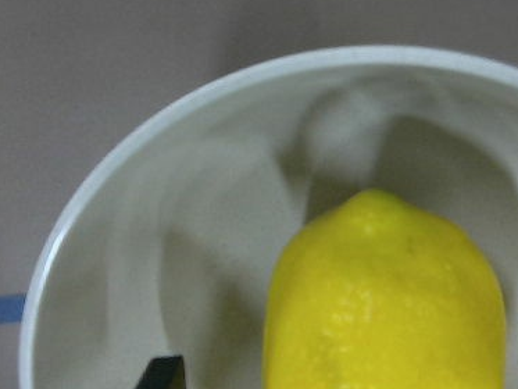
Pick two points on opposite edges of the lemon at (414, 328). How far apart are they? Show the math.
Actual size ≈ 6.2 cm
Endpoints: (264, 328), (504, 328)
Size in pixels = 504 - 264 = 240 px
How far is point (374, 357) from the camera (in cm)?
14.5
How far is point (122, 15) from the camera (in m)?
0.191
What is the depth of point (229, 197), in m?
0.196
